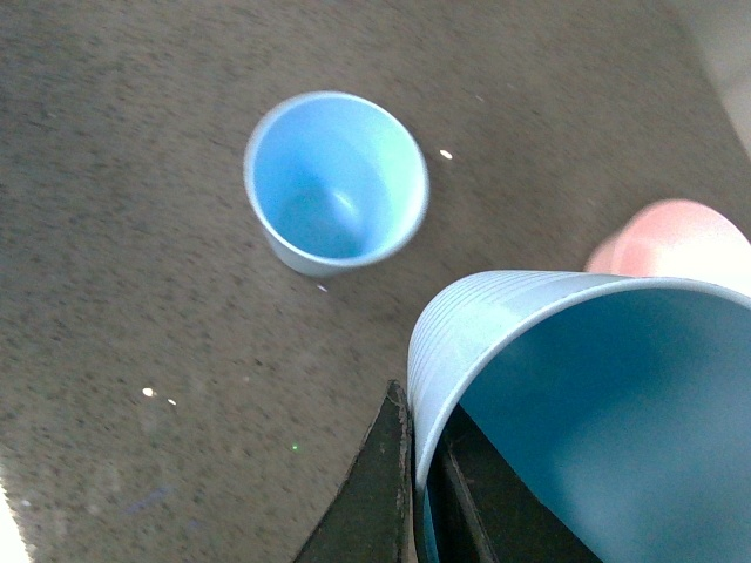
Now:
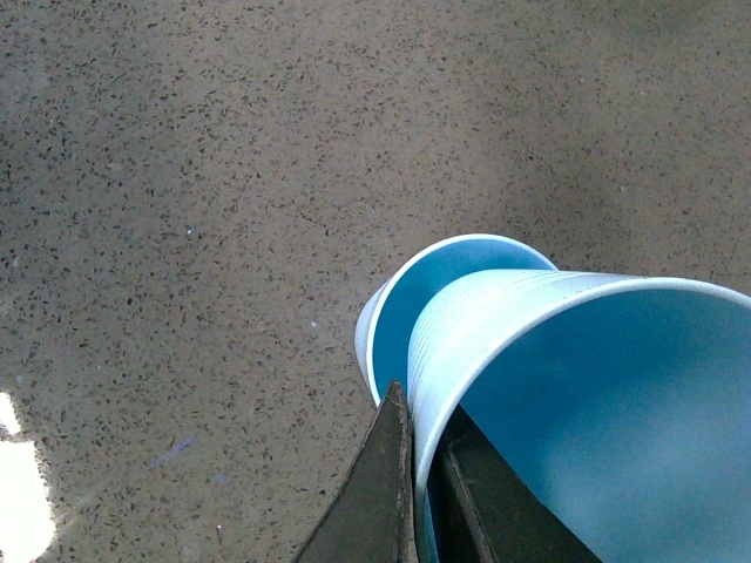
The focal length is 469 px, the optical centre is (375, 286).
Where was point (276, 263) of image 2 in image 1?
[195, 181]
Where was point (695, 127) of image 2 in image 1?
[537, 48]
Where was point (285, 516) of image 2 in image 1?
[229, 387]
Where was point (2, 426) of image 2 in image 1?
out of view
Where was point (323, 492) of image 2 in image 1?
[260, 364]
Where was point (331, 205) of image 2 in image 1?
[236, 132]
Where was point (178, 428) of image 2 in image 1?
[127, 321]
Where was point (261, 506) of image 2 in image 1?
[206, 380]
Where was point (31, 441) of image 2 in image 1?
out of view
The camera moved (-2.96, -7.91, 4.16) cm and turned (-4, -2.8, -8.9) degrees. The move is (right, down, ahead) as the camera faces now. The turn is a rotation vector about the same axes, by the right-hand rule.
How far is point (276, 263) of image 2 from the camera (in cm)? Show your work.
Same point in image 1: (195, 181)
Lens distortion: small
Corrected for the turn = (195, 181) rotated by (4, 2.8, 8.9) degrees = (238, 123)
Disparity in y = 123 - 263 = -140 px
Pixels from centre = 123 - 286 = -163 px
Depth = (focal length × move down - pixels from centre × move ahead) / disparity = (469 × (-7.91) - (-163) × 4.16) / (-140) = (-3709.79 - (-678.08)) / (-140) = -3031.71 / (-140) = 21.7 cm
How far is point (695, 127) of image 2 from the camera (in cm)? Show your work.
Same point in image 1: (537, 48)
Lens distortion: small
Corrected for the turn = (537, 48) rotated by (4, 2.8, 8.9) degrees = (610, 32)
Disparity in y = 32 - 127 = -95 px
Pixels from centre = 32 - 286 = -254 px
Depth = (focal length × move down - pixels from centre × move ahead) / disparity = (469 × (-7.91) - (-254) × 4.16) / (-95) = (-3709.79 - (-1056.64)) / (-95) = -2653.15 / (-95) = 27.9 cm
